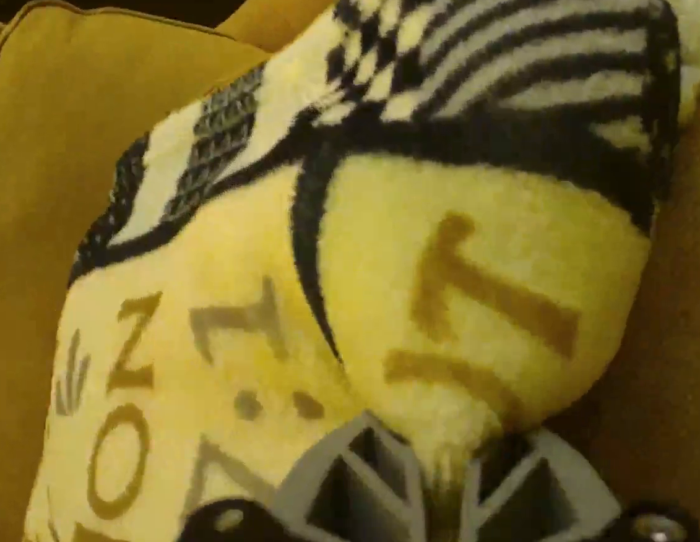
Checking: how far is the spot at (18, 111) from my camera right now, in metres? 0.520
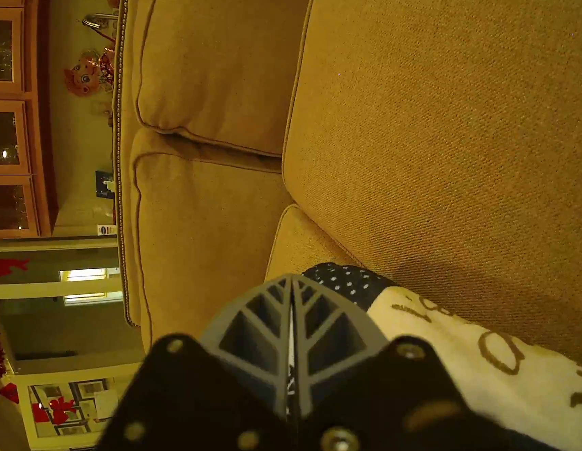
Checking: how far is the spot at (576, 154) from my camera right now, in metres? 0.163
